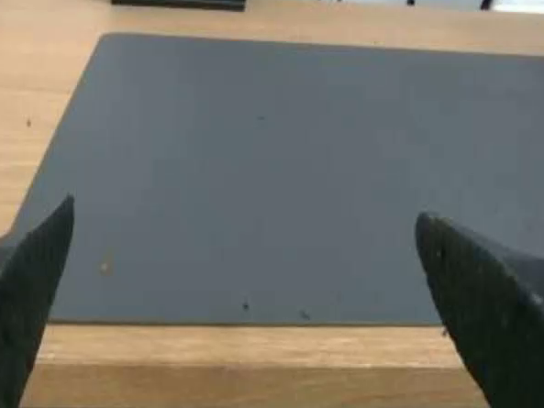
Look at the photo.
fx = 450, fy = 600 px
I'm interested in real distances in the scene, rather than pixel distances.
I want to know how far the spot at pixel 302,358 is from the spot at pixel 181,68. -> That's roughly 309 millimeters.
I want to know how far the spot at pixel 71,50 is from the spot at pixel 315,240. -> That's roughly 345 millimeters.
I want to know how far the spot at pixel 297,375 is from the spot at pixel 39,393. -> That's roughly 115 millimeters.
